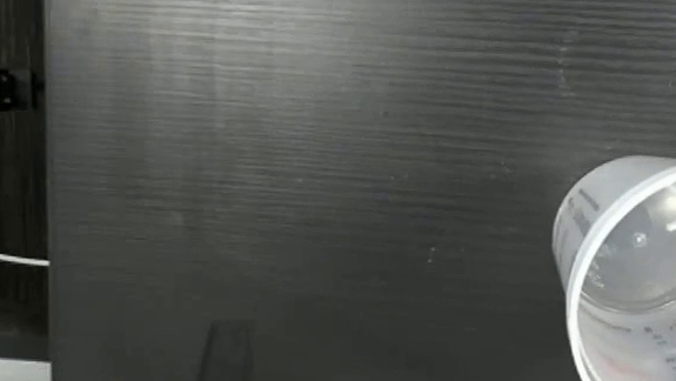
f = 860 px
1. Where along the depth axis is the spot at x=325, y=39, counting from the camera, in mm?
359 millimetres
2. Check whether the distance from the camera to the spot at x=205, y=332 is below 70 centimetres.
yes
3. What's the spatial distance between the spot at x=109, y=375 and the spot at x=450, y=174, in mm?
180 millimetres
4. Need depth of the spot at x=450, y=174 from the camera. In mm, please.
365 millimetres
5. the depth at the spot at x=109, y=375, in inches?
15.4 inches
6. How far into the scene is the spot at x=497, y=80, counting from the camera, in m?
0.358 metres
